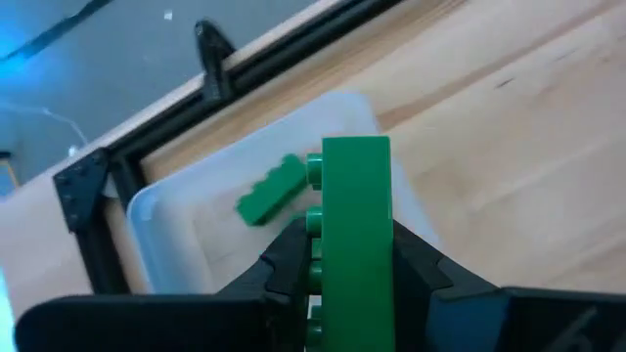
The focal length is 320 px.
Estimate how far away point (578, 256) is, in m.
0.22
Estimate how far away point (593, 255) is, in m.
0.22
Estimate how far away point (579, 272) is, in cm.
22.2
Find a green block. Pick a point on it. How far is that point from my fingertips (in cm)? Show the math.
Where the fingertips would meet: at (344, 234), depth: about 11.0 cm
Green block: at (277, 190), depth: about 24.2 cm
Ahead = object depth - fingertip depth = 24.2 - 11.0 = 13.2 cm
Right of the fingertips: about -3.9 cm
Down from the fingertips: about -1.0 cm
Distance = sqrt(ahead^2 + right^2 + down^2) = sqrt(13.2^2 + (-3.9)^2 + (-1.0)^2) = 13.8 cm
